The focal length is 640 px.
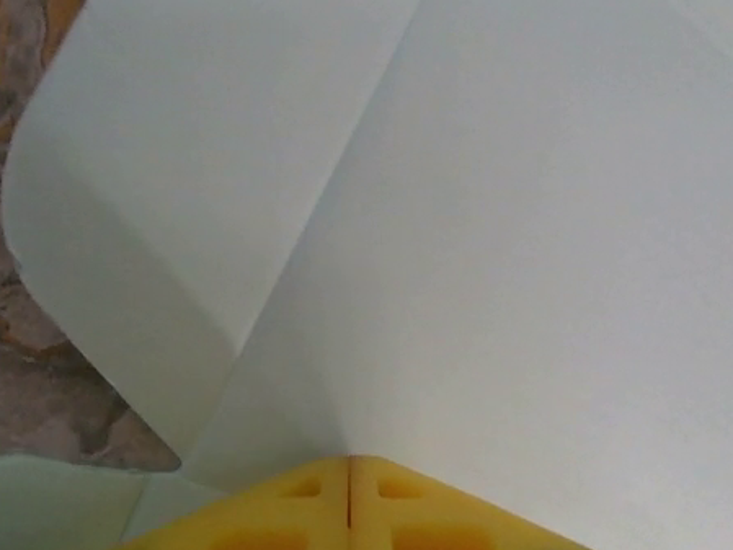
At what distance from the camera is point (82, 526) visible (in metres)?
0.080

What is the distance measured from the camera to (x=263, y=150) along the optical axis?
86 millimetres

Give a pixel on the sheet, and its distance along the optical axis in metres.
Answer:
[541,191], 0.105 metres

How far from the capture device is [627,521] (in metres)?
0.121

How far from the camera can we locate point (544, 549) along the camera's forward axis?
0.218 feet

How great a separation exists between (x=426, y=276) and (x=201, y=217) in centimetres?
3.5

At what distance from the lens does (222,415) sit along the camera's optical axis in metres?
0.088

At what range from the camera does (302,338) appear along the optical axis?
0.092 m

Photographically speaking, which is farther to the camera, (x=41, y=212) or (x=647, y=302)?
(x=647, y=302)

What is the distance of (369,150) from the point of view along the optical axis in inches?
3.64

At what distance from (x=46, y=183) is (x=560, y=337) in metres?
0.082

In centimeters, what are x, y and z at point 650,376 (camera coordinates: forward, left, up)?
(11.9, -5.2, -1.8)

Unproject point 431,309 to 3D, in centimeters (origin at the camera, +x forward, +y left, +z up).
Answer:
(10.0, -1.0, -0.5)

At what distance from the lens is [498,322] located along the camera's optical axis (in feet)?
0.344

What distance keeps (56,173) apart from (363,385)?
2.03 inches
